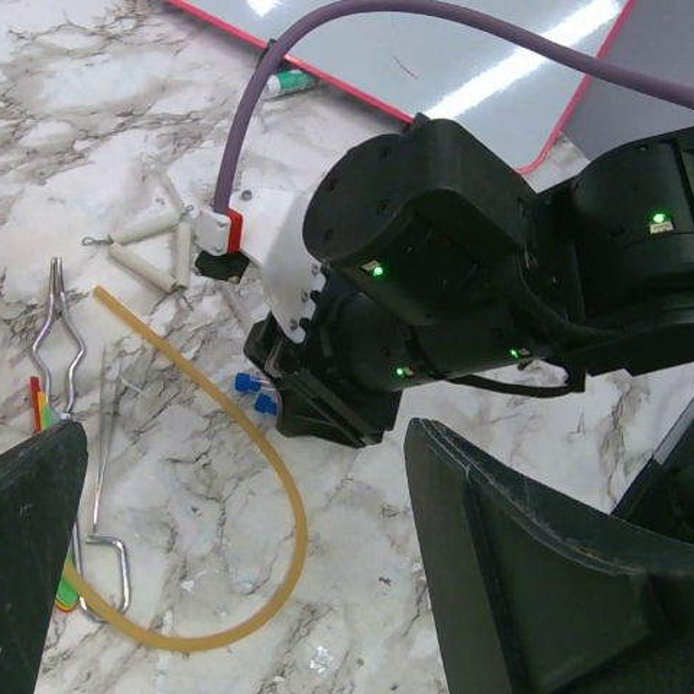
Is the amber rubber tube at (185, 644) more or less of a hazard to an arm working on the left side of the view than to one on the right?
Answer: more
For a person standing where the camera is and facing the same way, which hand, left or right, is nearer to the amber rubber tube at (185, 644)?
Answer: left
